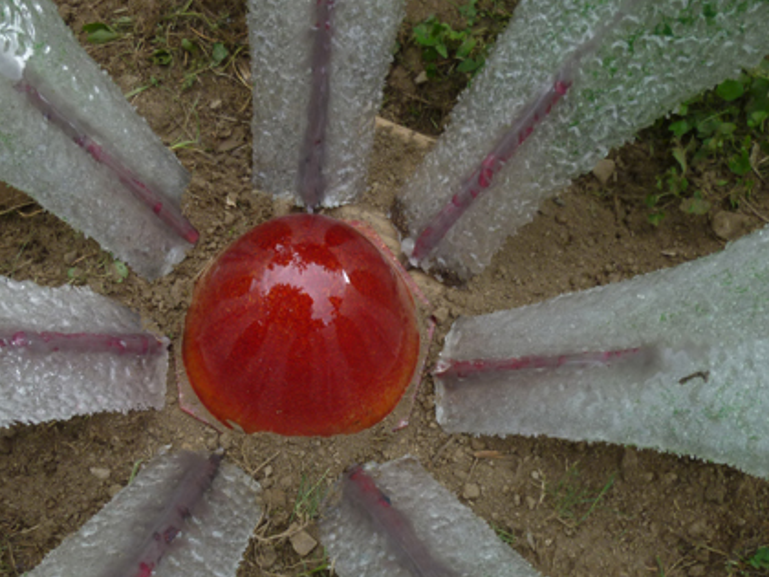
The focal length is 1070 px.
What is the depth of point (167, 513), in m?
0.848
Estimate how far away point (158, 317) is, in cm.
99.1
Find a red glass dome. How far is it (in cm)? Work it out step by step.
Pixel: (301, 330)
Edges: (182, 343), (416, 319)
Size in the image = sqrt((416 - 182)^2 + (343 - 319)^2) = 235 px
Real size ≈ 19.5 cm
Depth = focal length * real size / size in the image = 1070 * 19.5 / 235 = 88.8 cm
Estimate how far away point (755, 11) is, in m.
0.735
